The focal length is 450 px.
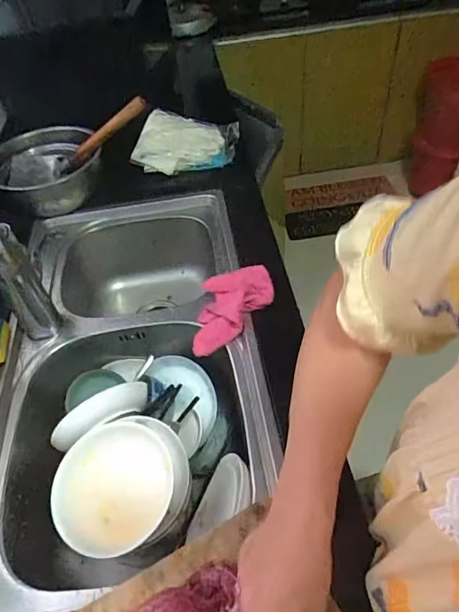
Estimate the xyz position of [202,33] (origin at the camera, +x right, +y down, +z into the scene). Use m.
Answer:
(-0.101, -1.013, 1.654)

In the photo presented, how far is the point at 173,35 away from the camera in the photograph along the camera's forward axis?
1.64m

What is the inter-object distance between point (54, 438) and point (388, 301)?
563 millimetres

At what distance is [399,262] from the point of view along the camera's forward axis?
12.64 inches

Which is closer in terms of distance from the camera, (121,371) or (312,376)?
(312,376)

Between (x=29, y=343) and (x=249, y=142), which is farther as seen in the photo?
(x=249, y=142)

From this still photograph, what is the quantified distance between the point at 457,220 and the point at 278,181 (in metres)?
1.88

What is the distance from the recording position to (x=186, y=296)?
41.18 inches

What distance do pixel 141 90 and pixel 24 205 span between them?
4.552 feet

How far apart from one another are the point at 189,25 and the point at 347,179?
903 mm

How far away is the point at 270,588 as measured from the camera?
1.199 feet

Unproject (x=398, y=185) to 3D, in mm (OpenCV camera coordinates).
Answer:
(774, -549, 2038)

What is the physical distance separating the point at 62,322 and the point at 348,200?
5.202 feet

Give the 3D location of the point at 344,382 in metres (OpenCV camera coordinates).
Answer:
(0.098, 0.065, 0.379)

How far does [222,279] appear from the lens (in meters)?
0.75

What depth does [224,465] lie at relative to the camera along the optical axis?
69.3cm

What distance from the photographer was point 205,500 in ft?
2.30

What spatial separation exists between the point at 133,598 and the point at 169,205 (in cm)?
72.5

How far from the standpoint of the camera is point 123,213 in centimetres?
97.2

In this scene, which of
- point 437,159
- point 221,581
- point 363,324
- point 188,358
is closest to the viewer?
point 363,324

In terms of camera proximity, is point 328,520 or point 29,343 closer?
point 328,520

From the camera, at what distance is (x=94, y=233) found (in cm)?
98.0

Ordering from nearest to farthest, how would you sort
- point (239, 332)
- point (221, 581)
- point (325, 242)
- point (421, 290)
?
point (421, 290), point (221, 581), point (239, 332), point (325, 242)
